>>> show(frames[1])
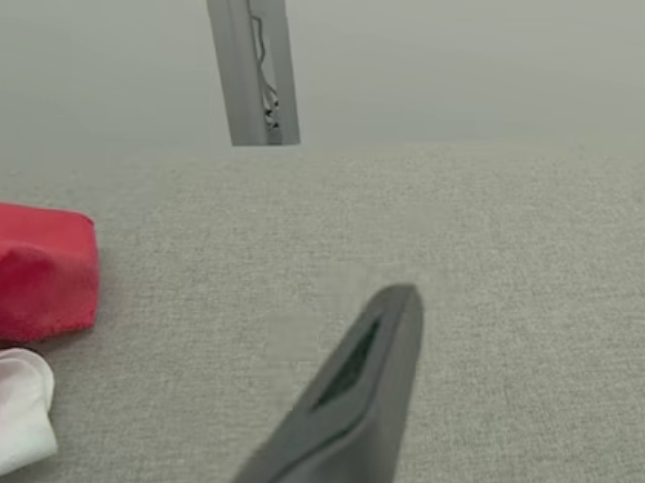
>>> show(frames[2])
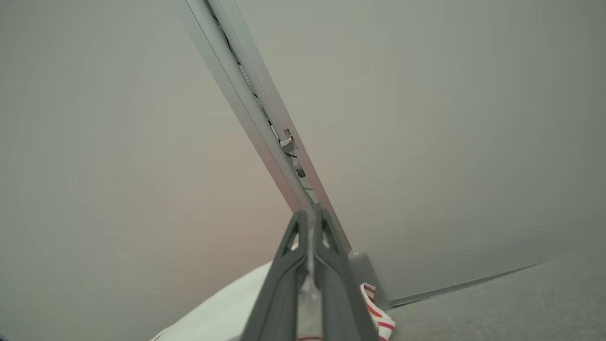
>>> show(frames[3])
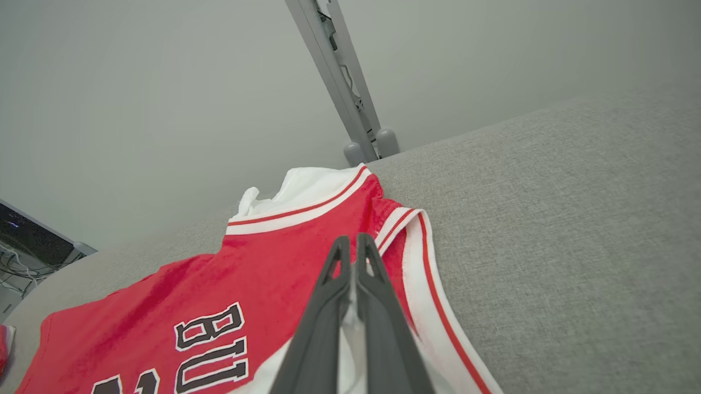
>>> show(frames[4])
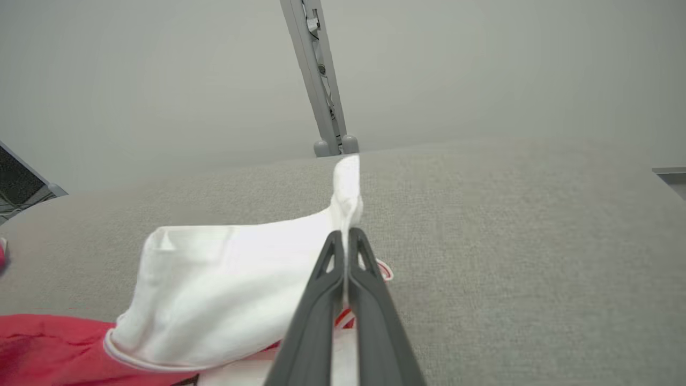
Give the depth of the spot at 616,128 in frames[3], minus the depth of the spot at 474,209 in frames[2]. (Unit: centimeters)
-17.6
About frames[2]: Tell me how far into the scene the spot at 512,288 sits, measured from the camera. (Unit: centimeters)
16.2
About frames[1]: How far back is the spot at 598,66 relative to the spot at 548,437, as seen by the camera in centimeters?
49.8
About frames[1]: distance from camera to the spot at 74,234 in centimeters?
34.1
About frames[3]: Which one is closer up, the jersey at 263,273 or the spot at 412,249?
spot at 412,249
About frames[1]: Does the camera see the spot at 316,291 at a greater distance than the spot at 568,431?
yes
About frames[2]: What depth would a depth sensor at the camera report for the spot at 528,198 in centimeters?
36.6
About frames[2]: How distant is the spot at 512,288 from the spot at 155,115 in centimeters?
45.2
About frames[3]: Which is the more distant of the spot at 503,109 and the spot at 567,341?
spot at 503,109
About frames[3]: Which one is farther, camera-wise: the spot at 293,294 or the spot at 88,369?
spot at 88,369
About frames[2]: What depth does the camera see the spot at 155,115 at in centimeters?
37.4
